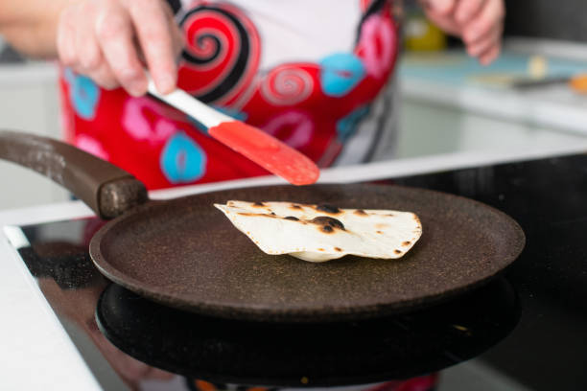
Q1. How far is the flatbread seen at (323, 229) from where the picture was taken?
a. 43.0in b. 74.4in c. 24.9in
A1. c.

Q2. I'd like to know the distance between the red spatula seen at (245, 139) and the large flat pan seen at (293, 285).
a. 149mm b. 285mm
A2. a.

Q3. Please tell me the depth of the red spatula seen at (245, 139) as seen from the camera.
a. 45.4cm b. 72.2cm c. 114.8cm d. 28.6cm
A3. b.

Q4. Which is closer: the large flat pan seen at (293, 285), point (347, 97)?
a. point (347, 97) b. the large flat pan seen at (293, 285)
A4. b.

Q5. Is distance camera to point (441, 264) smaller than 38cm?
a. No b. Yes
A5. a.

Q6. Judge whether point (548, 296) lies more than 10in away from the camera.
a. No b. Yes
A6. b.

